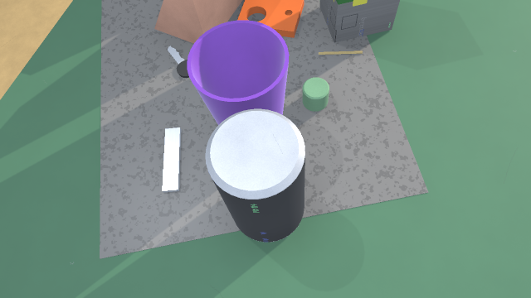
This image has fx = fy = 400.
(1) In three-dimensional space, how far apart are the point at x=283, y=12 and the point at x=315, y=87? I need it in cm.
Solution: 12.2
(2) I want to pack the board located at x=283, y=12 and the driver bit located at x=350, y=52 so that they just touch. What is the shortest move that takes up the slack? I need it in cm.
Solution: 3.5
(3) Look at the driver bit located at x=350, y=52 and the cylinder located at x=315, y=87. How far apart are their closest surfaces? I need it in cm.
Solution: 4.7
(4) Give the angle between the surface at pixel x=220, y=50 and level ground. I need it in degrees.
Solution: 84
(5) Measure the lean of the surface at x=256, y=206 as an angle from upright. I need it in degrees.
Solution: 0
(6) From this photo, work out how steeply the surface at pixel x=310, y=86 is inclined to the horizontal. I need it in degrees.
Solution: 0
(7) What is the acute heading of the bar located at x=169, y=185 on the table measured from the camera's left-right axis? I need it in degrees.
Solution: 86
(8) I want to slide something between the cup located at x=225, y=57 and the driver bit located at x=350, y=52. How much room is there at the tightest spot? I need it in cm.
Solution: 8.9
